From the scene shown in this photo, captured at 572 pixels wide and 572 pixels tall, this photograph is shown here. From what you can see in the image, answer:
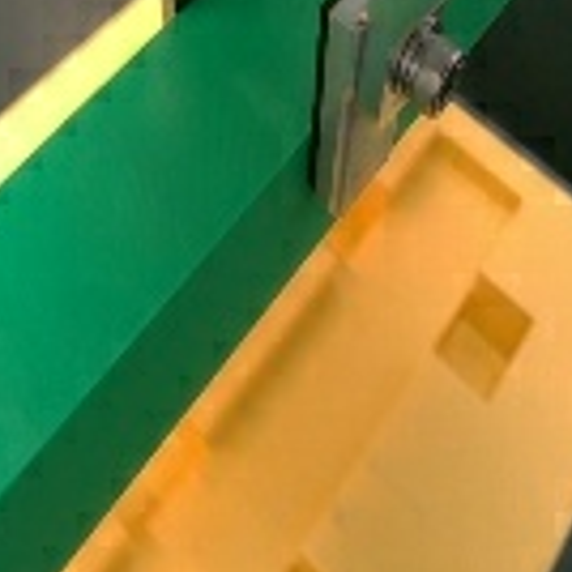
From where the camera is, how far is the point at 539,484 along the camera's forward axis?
0.219 metres

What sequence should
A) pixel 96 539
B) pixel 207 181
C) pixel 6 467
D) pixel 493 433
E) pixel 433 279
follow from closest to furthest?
1. pixel 6 467
2. pixel 207 181
3. pixel 96 539
4. pixel 493 433
5. pixel 433 279

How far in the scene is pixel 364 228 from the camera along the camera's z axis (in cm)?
26.6

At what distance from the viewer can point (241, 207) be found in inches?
4.65

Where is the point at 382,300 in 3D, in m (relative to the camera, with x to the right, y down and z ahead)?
(0.035, 0.004, 0.252)

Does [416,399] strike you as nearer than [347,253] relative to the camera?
Yes

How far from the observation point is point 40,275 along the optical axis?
11.0cm

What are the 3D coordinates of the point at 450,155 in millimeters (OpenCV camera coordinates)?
(67, -41, 279)

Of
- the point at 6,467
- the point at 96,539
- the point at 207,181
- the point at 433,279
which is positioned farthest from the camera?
the point at 433,279

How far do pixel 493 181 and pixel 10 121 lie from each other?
19.5 centimetres

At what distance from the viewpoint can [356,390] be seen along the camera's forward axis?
23.7cm

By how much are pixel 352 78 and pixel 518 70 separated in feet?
0.794

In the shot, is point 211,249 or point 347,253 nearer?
point 211,249

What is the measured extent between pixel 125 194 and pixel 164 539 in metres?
0.119

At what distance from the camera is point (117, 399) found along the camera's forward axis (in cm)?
11.1

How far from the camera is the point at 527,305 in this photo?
0.245 m

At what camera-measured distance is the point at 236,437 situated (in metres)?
0.227

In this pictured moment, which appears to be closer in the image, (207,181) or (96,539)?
(207,181)

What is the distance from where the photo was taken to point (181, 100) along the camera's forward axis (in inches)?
5.03

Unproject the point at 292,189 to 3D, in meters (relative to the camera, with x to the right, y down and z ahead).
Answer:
(0.001, -0.014, 0.130)

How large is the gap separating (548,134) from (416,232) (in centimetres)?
10.7

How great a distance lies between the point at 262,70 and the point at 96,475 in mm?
66

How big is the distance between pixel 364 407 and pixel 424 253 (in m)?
0.056
